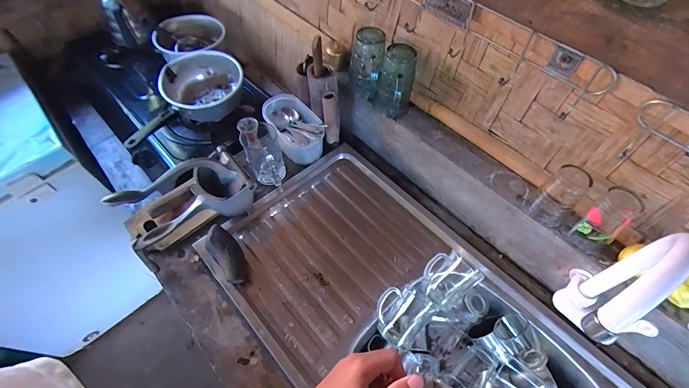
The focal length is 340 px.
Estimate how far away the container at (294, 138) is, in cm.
78.5
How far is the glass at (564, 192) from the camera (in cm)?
54.7
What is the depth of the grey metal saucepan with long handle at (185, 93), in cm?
83.7
